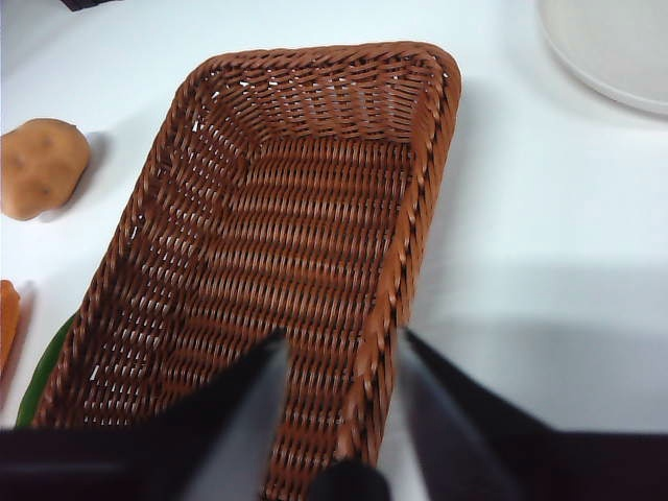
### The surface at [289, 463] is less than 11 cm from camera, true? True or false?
False

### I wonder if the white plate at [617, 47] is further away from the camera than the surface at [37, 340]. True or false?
False

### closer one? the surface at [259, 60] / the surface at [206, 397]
The surface at [206, 397]

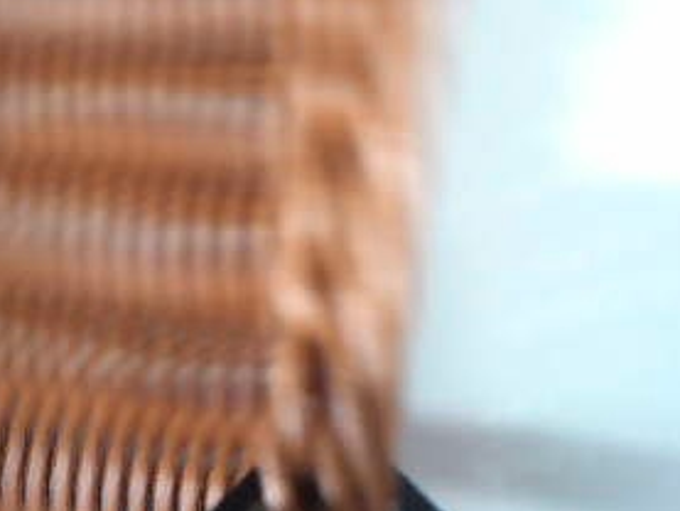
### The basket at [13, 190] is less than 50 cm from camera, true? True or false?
True

